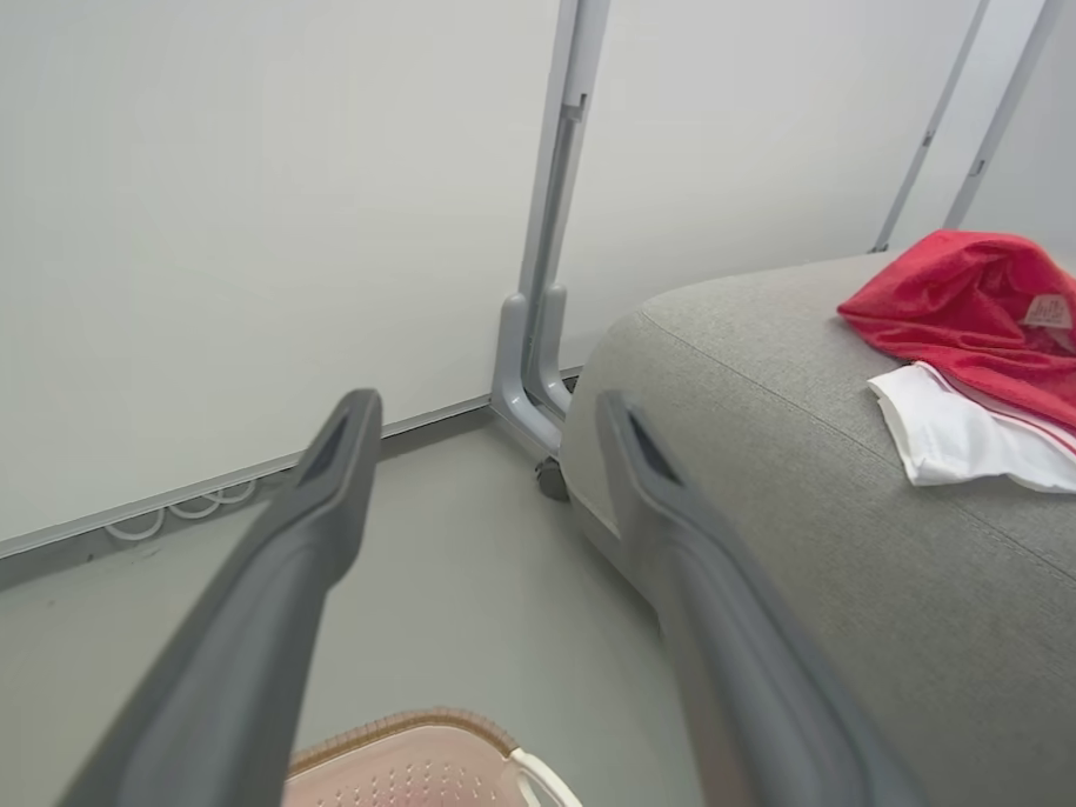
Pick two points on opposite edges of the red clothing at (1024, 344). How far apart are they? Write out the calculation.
Real size ~ 10.4 cm
Endpoints: (987, 406), (1067, 275)
Apparent size = sqrt((1067 - 987)**2 + (406 - 275)**2) = 153 px
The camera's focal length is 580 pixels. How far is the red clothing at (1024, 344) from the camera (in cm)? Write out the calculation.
Distance = focal length * real size / apparent size = 580 * 10.4 / 153 = 39.4 cm
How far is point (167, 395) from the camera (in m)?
0.573
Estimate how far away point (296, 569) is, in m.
0.071
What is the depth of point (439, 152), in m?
0.625
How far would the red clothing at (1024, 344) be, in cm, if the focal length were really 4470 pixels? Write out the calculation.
Distance = focal length * real size / apparent size = 4470 * 10.4 / 153 = 303.8 cm
